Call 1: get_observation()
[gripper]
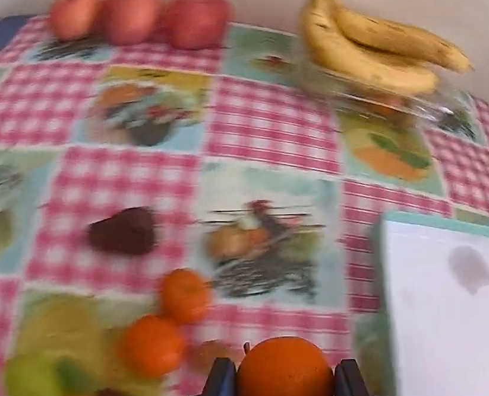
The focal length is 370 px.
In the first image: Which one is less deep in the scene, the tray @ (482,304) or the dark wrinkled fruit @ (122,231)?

The dark wrinkled fruit is closer to the camera.

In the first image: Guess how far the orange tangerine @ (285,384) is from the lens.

About 9.9cm.

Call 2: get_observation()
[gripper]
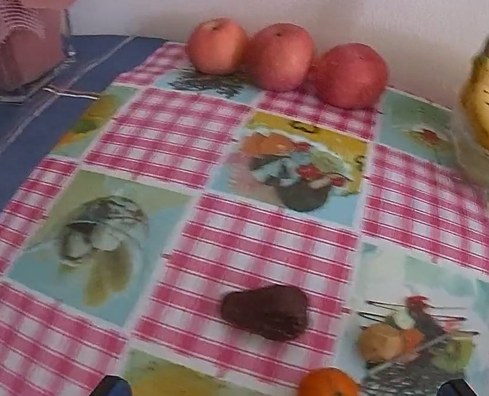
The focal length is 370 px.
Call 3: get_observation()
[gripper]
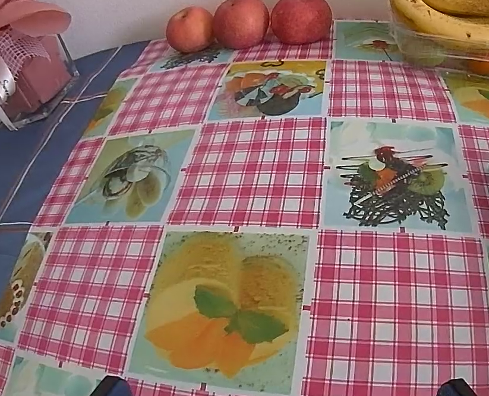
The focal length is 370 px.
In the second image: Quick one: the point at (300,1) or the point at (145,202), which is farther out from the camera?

Farther: the point at (300,1)

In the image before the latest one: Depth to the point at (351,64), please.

Maybe 34.5cm.

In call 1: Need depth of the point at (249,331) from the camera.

Roughly 23.9cm.

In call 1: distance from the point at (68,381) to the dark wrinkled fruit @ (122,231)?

The distance is about 10.8cm.

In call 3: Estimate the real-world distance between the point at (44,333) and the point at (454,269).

Looks like 32.5cm.

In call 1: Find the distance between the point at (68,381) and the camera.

I'd say 19.9cm.

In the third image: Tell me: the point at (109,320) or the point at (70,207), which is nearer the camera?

Going with the point at (109,320).

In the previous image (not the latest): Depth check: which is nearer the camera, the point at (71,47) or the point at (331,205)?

The point at (331,205) is closest.

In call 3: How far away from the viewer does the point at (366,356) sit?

Depth: 19.7cm.

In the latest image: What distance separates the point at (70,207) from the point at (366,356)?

Roughly 31.1cm in a straight line.

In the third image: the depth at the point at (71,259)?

Around 30.2cm.

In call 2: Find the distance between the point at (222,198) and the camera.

About 28.4cm from the camera.

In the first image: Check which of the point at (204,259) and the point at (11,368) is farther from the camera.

The point at (204,259), I'd say.

